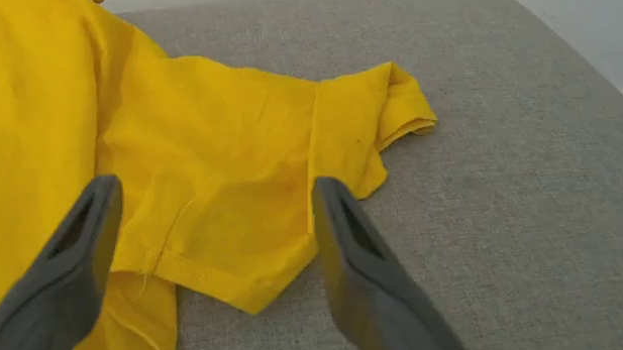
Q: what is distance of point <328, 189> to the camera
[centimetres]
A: roughly 10.6 centimetres
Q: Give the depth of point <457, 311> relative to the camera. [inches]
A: roughly 8.8 inches
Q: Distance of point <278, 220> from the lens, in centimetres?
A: roughly 22.5 centimetres
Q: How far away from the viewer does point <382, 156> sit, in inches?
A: roughly 10.9 inches
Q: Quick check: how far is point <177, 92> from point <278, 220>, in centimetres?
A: roughly 9.9 centimetres
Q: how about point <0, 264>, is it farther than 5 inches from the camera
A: yep
